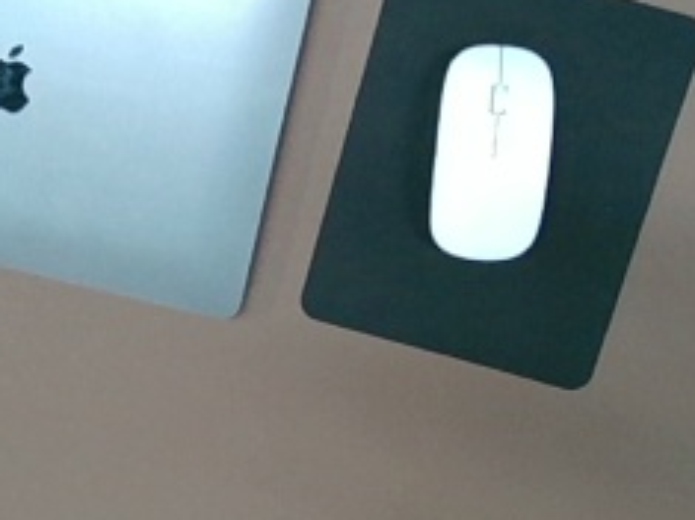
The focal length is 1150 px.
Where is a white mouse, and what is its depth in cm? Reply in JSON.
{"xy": [495, 98], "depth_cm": 58.1}
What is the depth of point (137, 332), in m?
0.644
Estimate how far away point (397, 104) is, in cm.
61.0
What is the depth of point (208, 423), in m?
0.652
